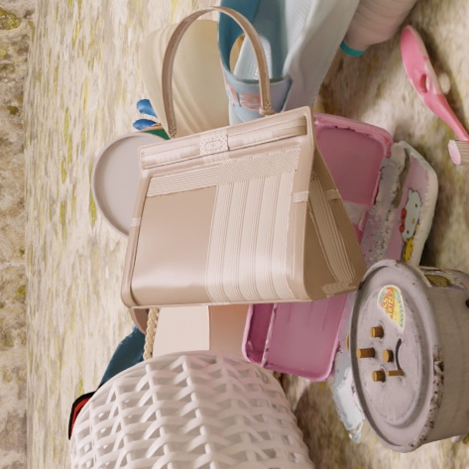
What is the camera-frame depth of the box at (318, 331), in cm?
61.6
